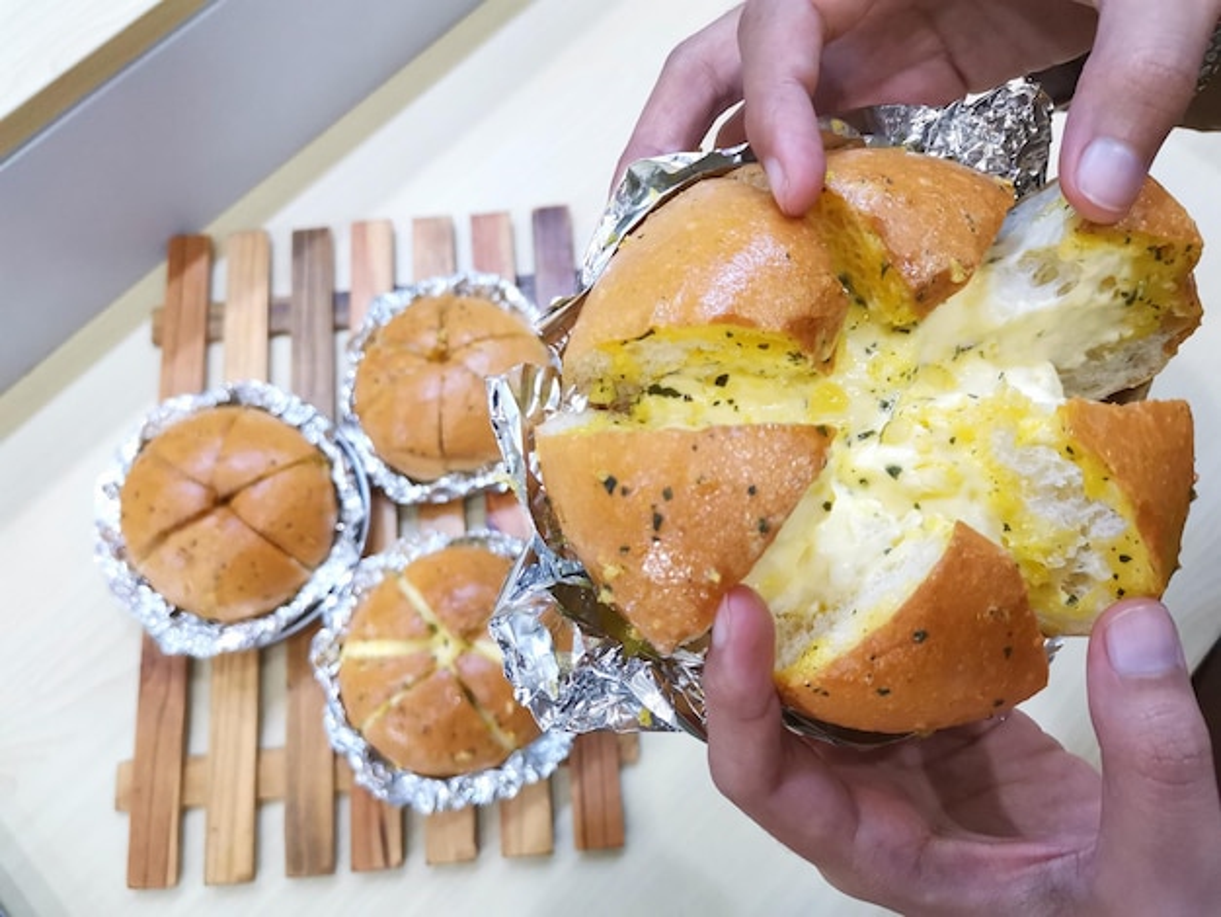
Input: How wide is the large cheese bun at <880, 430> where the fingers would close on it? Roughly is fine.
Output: 0.12 m
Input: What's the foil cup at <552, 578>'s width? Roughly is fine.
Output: 0.13 m
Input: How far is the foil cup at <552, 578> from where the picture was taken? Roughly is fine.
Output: 0.34 m
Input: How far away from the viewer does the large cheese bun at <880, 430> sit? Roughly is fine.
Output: 0.30 m
